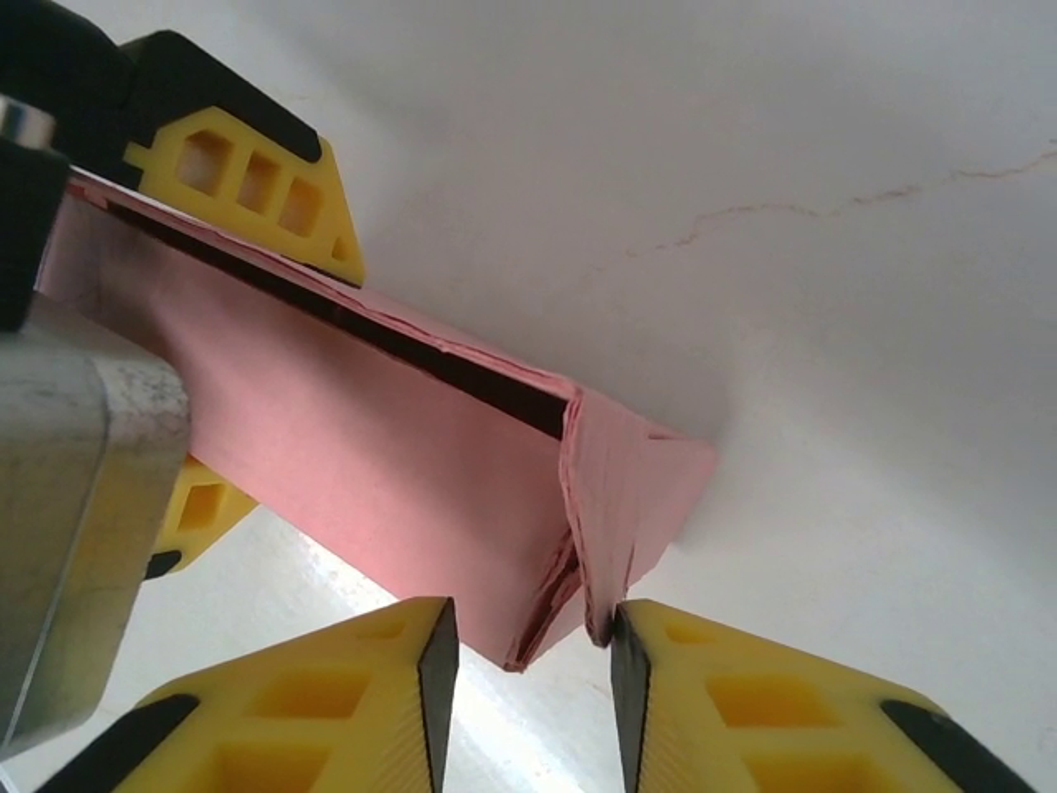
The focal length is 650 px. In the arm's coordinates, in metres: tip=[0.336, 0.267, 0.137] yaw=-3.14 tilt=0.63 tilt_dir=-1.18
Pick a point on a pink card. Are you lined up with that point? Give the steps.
Pink card: at (456, 470)
Where the gripper would land if lowered straight down: (545, 618)
Error right in the image ≈ -0.015 m
Error up in the image ≈ 0.023 m
Image right, in the arm's axes = (cos(yaw), sin(yaw)) = (cos(-3.14), sin(-3.14)) = (-1.000, -0.002)
Image up, in the arm's axes = (-sin(yaw), cos(yaw)) = (0.002, -1.000)
Move = error right × image right + error up × image up = -0.015 × (-1.000, -0.002) + 0.023 × (0.002, -1.000) = (0.015, -0.023) m
Target = tip + move = (0.336, 0.267) + (0.015, -0.023) = (0.351, 0.244) m
Distance to move = √(0.015² + (-0.023)²) = 0.027 m
Lined up (within 0.02 m)? 0.027 ≥ 0.02, so no
